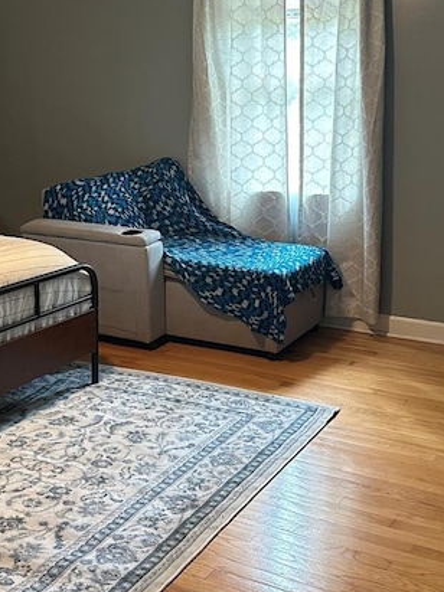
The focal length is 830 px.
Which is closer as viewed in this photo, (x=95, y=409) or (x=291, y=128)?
(x=95, y=409)

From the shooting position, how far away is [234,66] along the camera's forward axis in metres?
4.59

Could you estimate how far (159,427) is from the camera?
11.2ft

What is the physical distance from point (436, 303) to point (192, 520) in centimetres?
216

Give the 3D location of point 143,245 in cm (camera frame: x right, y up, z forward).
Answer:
(-40, 26, 418)

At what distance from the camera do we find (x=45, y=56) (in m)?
5.33

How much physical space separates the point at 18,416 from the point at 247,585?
1.47 m

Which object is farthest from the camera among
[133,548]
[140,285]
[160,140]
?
[160,140]

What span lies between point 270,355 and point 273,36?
173cm

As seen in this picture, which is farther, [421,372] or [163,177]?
[163,177]

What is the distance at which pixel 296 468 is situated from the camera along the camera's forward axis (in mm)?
3103

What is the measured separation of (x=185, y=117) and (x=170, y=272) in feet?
3.67

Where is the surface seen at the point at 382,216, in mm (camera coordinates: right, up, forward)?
(859, 427, 4408)

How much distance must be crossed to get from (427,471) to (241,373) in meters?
1.21

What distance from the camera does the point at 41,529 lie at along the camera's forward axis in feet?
8.81

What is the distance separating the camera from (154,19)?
4868 mm

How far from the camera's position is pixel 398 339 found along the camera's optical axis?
14.8ft

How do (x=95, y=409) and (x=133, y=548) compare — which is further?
(x=95, y=409)

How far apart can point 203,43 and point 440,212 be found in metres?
1.63

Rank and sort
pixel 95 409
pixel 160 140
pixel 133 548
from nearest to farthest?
pixel 133 548 < pixel 95 409 < pixel 160 140

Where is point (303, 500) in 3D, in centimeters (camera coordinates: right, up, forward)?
(27, -68, 288)

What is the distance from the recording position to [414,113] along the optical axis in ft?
13.9

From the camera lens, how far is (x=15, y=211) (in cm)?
574
